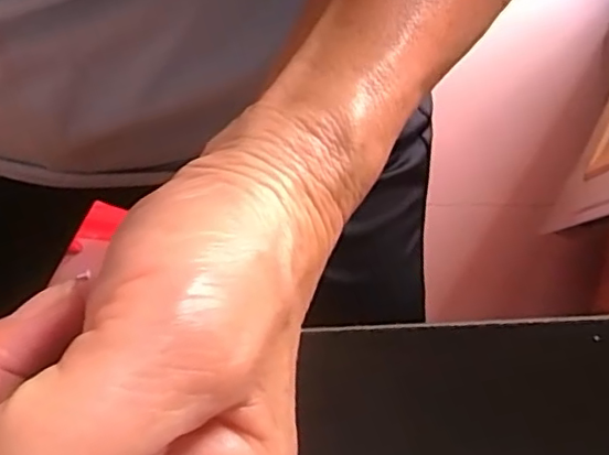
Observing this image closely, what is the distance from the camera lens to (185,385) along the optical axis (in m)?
0.099

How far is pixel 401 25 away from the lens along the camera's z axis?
0.550 ft

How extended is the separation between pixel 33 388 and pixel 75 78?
0.179 metres

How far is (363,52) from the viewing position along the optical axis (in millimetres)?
165

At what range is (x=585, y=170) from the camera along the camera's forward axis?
818 millimetres

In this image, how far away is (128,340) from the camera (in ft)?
0.320

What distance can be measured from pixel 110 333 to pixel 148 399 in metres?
0.012

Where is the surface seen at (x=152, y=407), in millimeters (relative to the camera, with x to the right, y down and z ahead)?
(-23, 27, 96)

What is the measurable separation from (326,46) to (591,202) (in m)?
0.675

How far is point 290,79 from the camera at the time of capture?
168 mm

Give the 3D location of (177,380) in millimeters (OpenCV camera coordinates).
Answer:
(-20, 24, 98)

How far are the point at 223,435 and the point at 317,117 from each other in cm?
7.8

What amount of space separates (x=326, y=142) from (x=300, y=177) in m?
0.011

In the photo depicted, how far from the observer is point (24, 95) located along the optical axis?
24.4 cm

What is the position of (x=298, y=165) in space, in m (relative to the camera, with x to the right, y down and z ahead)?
(-0.001, -0.014, 0.148)

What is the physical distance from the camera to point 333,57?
16.7 cm

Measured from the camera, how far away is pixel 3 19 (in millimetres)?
219
